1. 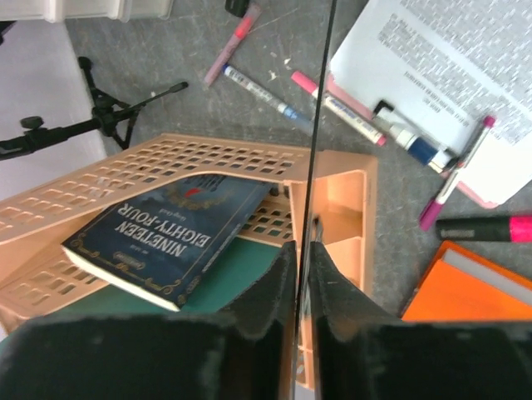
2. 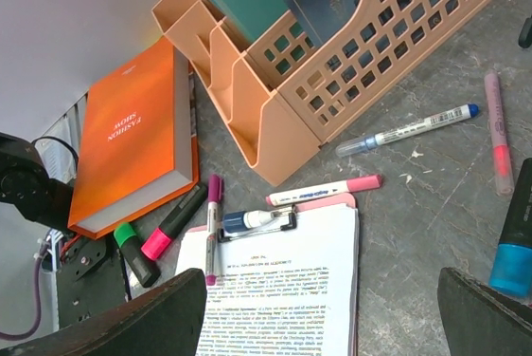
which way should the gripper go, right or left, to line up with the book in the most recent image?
left
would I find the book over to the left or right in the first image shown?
right
